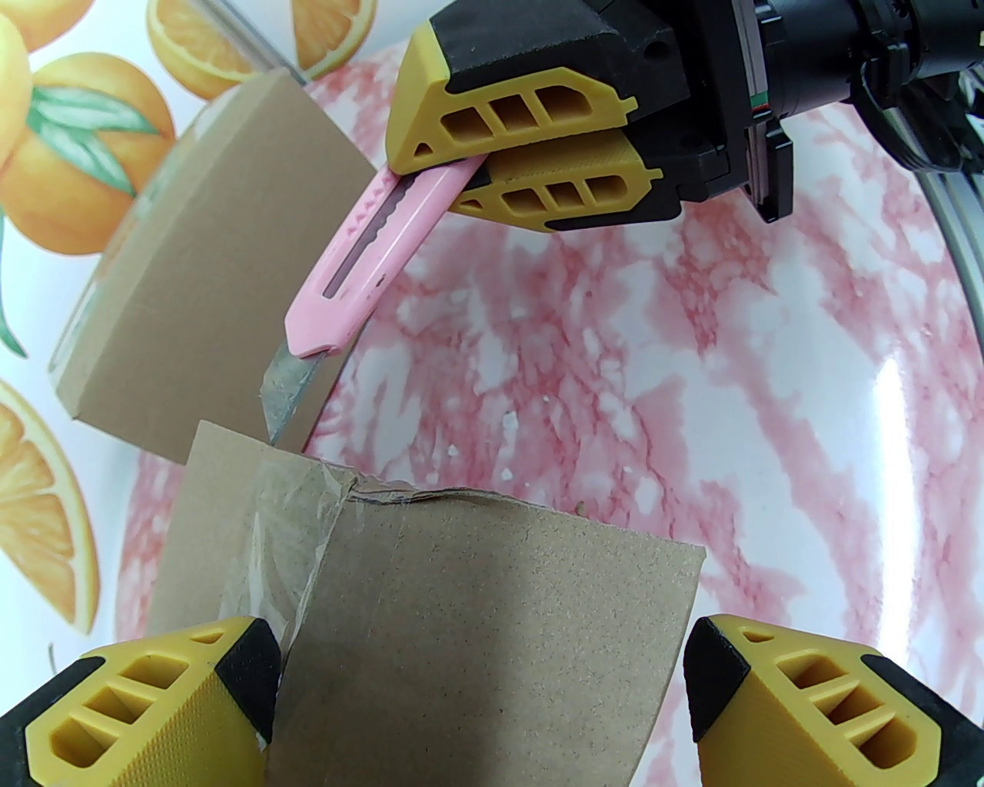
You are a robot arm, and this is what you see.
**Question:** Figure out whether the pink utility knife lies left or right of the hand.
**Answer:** Left, I think.

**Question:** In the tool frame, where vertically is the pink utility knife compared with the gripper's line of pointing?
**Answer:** Shift 2.7in up to line up.

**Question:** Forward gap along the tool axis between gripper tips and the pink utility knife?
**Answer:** That'd be 2.3in.

